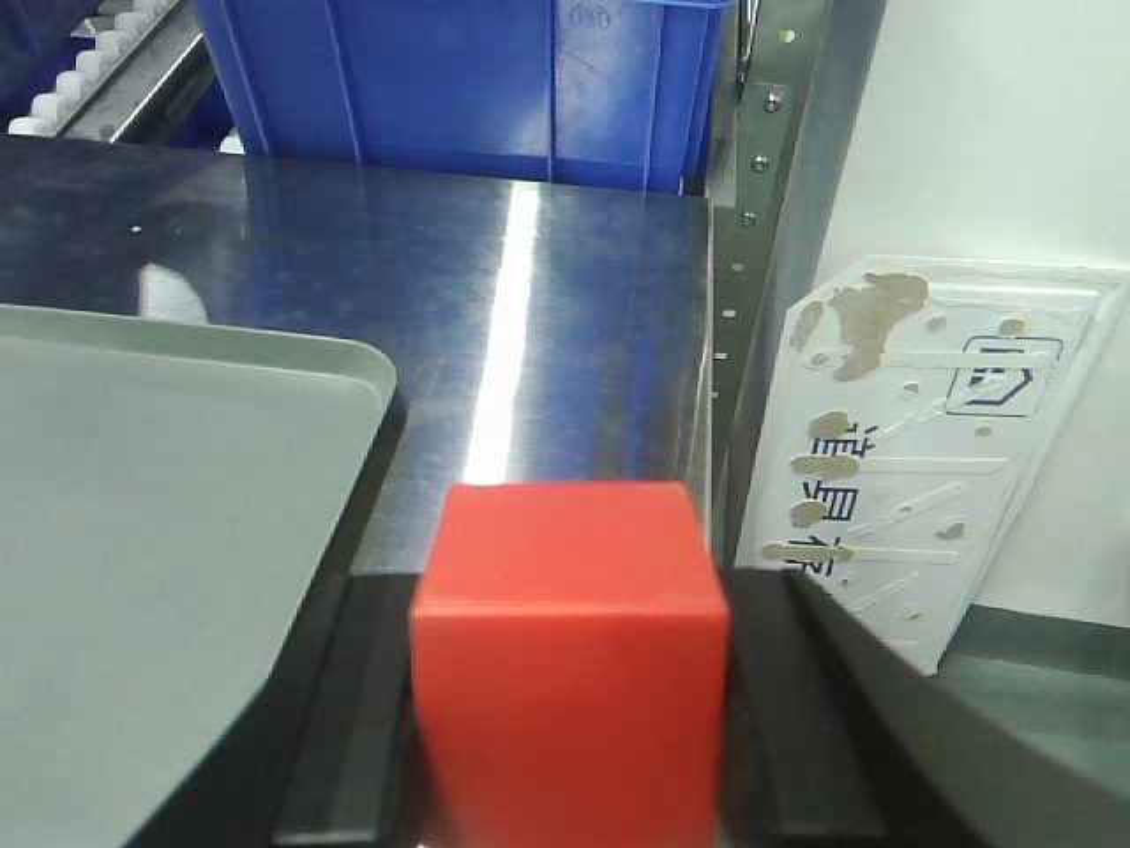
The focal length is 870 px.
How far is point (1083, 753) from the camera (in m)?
1.084
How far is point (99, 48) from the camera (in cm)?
75.8
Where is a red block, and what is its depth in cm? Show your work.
Pixel: (571, 617)
Opposite edges: (414, 665), (724, 665)
Size in pixels = 724 − 414 = 310 px
Physical size ≈ 3.1 cm
Depth = focal length × physical size / size in pixels = 870 × 3.1 / 310 = 8.7 cm
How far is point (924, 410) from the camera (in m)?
0.895
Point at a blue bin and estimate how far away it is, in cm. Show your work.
Pixel: (587, 92)
Opposite edges: (228, 96), (708, 96)
Size in pixels = 708 − 228 = 480 px
Physical size ≈ 31.5 cm
Depth = focal length × physical size / size in pixels = 870 × 31.5 / 480 = 57.1 cm
